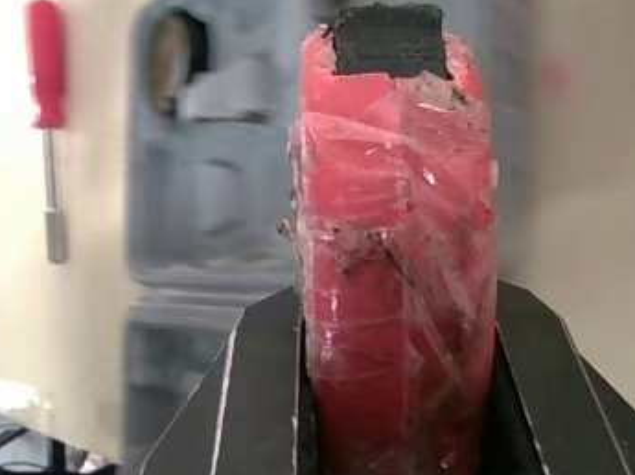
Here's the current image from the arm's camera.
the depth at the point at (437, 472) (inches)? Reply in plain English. Estimated at 2.7 inches.
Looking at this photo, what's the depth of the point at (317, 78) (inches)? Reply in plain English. The camera is 2.8 inches from the point at (317, 78).
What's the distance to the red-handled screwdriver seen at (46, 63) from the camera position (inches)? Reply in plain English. Roughly 17.5 inches from the viewpoint.
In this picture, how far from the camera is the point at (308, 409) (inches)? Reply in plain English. 2.6 inches or so.
